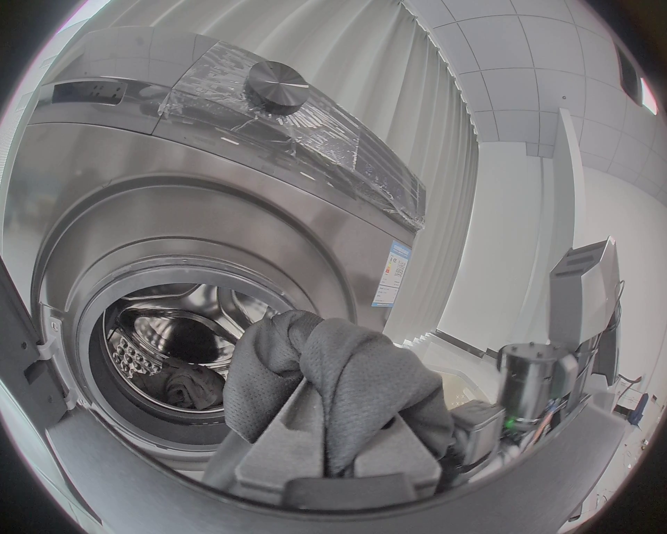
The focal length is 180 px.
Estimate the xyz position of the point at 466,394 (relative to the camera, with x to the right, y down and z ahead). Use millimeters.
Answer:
(524, 505, 515)

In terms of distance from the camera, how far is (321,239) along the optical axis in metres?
0.192

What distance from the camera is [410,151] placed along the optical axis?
87.1 centimetres

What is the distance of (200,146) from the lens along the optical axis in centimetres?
10.4

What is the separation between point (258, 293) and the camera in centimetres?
17.1

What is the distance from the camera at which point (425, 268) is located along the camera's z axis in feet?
4.458

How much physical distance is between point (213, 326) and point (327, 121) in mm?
502

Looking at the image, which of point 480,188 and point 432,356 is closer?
point 432,356

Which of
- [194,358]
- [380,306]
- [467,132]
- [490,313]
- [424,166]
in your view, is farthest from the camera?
[490,313]

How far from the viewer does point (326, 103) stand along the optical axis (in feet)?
0.510

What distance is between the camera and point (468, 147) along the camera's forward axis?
1.489 meters

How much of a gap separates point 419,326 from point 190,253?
1941 mm

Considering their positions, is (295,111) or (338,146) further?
(338,146)

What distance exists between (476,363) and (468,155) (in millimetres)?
2273

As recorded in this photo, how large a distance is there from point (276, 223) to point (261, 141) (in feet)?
0.248

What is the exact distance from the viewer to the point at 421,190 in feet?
0.938

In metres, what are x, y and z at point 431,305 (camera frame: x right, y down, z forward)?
(1.005, 0.401, 1.686)

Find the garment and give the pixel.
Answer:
(347, 375)
